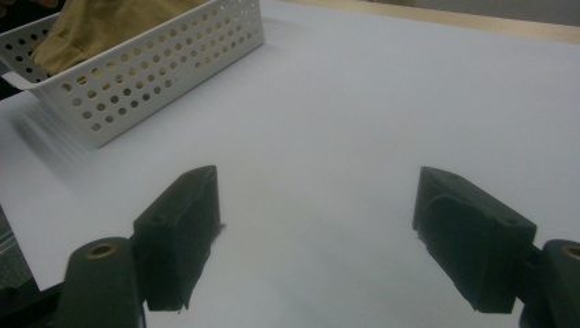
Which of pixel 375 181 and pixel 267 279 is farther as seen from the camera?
pixel 375 181

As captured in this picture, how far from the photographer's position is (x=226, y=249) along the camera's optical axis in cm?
21.1

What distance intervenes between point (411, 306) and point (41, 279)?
25.4 centimetres

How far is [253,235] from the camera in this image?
0.22 m

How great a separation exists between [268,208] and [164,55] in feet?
0.71

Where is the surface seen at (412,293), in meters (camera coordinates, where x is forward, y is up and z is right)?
(0.173, -0.076, 0.072)

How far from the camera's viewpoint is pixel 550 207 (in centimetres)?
19.8

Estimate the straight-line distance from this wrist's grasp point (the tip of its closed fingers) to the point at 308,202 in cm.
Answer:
11.9

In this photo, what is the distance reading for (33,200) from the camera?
273mm

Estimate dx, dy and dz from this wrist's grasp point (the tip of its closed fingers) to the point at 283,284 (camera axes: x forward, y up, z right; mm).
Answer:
(75, -70, -12)

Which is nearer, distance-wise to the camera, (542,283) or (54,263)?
(542,283)

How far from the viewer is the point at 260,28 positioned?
16.24 inches

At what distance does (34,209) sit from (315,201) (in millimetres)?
251

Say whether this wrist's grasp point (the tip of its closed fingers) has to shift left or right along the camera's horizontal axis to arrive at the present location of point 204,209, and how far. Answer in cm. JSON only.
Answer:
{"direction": "left", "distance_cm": 3.3}

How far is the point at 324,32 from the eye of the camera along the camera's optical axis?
0.43 metres

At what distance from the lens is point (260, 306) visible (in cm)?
18.0

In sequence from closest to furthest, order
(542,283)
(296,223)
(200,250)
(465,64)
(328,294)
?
(542,283), (200,250), (328,294), (296,223), (465,64)

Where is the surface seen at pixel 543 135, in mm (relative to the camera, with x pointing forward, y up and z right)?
(241, 23, 208)

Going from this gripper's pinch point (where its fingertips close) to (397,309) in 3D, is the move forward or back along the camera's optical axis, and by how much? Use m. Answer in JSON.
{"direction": "forward", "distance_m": 0.056}

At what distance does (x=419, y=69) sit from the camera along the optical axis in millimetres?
333

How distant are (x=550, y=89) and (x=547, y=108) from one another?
3.3 centimetres

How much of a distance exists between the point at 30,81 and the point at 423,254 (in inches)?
19.85

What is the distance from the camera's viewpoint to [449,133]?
0.847 feet

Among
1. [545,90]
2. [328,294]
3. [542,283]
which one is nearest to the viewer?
[542,283]

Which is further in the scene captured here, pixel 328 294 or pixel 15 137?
pixel 15 137

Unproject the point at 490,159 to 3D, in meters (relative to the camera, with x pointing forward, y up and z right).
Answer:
(0.233, 0.004, 0.158)

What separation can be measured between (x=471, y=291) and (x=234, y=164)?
22.1 cm
